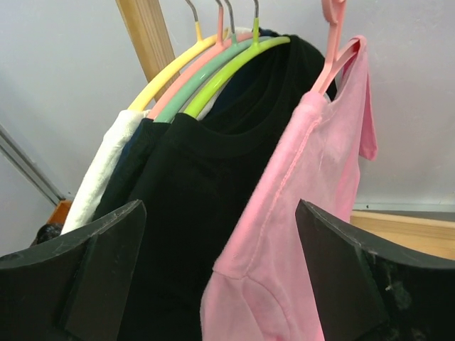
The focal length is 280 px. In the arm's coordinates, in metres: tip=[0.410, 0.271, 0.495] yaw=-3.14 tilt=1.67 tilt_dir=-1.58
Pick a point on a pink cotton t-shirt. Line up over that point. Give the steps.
Pink cotton t-shirt: pixel (258, 298)
Going straight down, the gripper lands at: (226, 234)
Offset right in the picture ~ 0.015 m
Offset up in the picture ~ -0.018 m
Picture right, in the arm's axes = (cos(yaw), sin(yaw)) = (cos(-3.14), sin(-3.14)) = (-1.000, -0.002)
Picture up, in the arm's axes = (-sin(yaw), cos(yaw)) = (0.002, -1.000)
Move = offset right * picture right + offset up * picture up = 0.015 * (-1.000, -0.002) + (-0.018) * (0.002, -1.000) = (-0.015, 0.018) m
Goal = tip + move = (0.410, 0.271) + (-0.015, 0.018) = (0.395, 0.289) m
Distance to move = sqrt((-0.015)**2 + 0.018**2) = 0.023 m
Lined up already (within 0.02 m)? 0.023 >= 0.02, so no
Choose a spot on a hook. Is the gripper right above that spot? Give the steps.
Hook: pixel (195, 14)
Going straight down, the gripper lands at: (226, 234)
Offset right in the picture ~ -0.038 m
Offset up in the picture ~ 0.339 m
Picture right, in the arm's axes = (cos(yaw), sin(yaw)) = (cos(-3.14), sin(-3.14)) = (-1.000, -0.002)
Picture up, in the arm's axes = (-sin(yaw), cos(yaw)) = (0.002, -1.000)
Move = offset right * picture right + offset up * picture up = -0.038 * (-1.000, -0.002) + 0.339 * (0.002, -1.000) = (0.039, -0.339) m
Goal = tip + move = (0.410, 0.271) + (0.039, -0.339) = (0.449, -0.068) m
Distance to move = sqrt(0.039**2 + (-0.339)**2) = 0.341 m
Lined up (within 0.02 m)? 0.341 >= 0.02, so no
